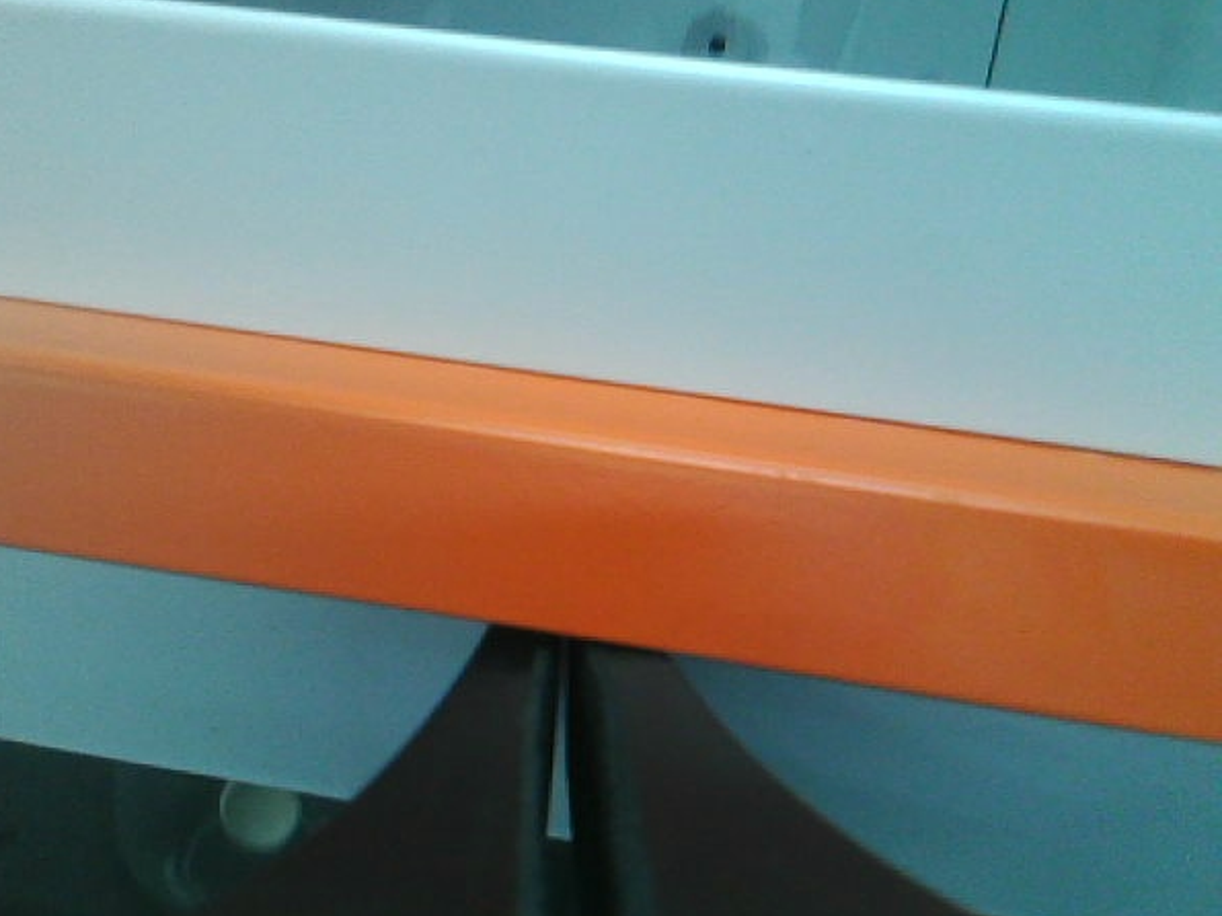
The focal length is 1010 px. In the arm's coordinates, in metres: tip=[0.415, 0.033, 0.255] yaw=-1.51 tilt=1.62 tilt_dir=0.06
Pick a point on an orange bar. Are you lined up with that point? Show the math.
Orange bar: pixel (931, 561)
Where the gripper would land if it went straight down: (573, 652)
Offset right in the picture ≈ 0.034 m
Offset up in the picture ≈ -0.013 m, after correcting for the viewing angle (in raw pixels, the point is above the landing spot)
Picture right, in the arm's axes = (cos(yaw), sin(yaw)) = (cos(-1.51), sin(-1.51)) = (0.061, -0.998)
Picture up, in the arm's axes = (-sin(yaw), cos(yaw)) = (0.998, 0.061)
Move = offset right · picture right + offset up · picture up = 0.034 · (0.061, -0.998) + (-0.013) · (0.998, 0.061) = (-0.011, -0.035) m
New position = tip + move = (0.415, 0.033) + (-0.011, -0.035) = (0.404, -0.002) m
Distance to move = √((-0.011)² + (-0.035)²) = 0.037 m
Lined up (within 0.02 m)? 0.037 ≥ 0.02, so no
